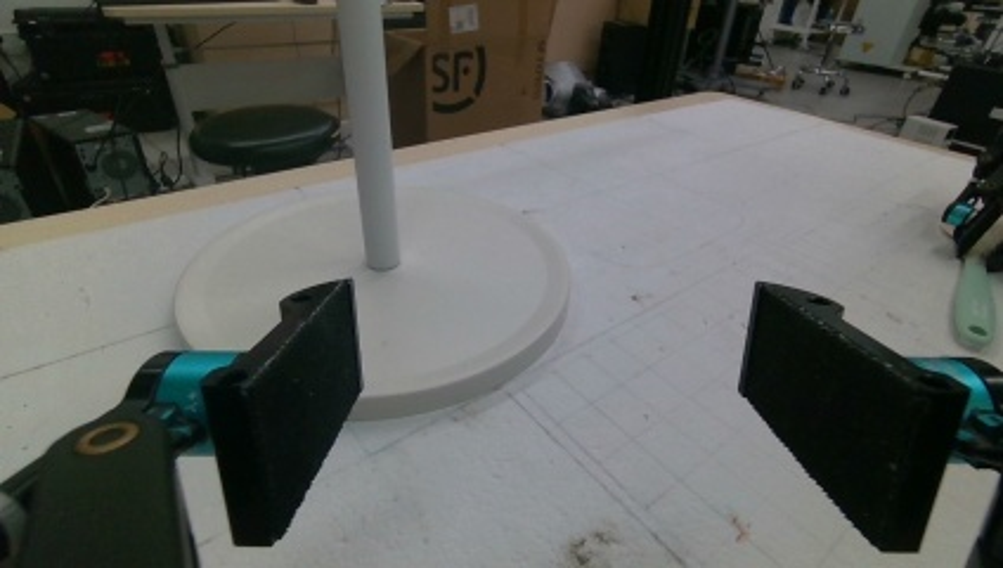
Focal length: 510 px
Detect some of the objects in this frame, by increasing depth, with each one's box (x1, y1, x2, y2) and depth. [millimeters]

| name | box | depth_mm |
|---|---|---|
| white round base stand | [175, 189, 570, 419] | 277 |
| light green handle | [953, 256, 996, 350] | 312 |
| black round stool | [189, 104, 338, 175] | 989 |
| brown cardboard box | [386, 0, 556, 147] | 1598 |
| brown cardboard box | [182, 19, 334, 62] | 1899 |
| brown cardboard box | [904, 47, 937, 69] | 3642 |

